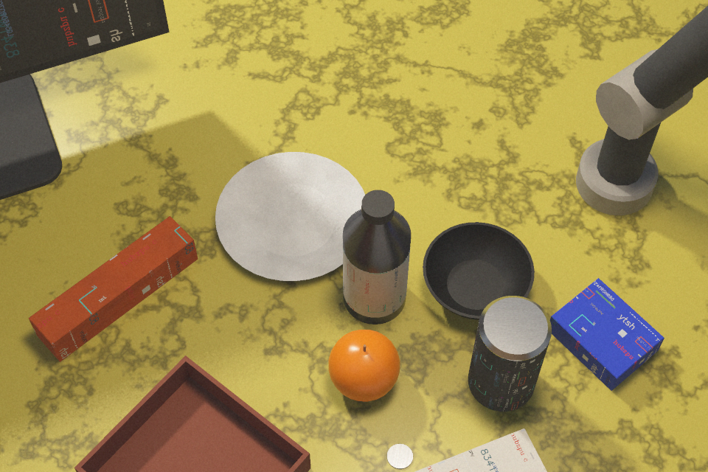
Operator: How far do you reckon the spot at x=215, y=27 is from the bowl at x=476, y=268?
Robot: 445 mm
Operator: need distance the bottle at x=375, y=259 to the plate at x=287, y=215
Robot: 197 mm
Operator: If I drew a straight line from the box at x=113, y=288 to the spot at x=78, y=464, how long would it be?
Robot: 184 mm
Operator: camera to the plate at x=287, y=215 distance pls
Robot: 1267 mm
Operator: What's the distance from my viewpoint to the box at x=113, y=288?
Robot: 1178 mm
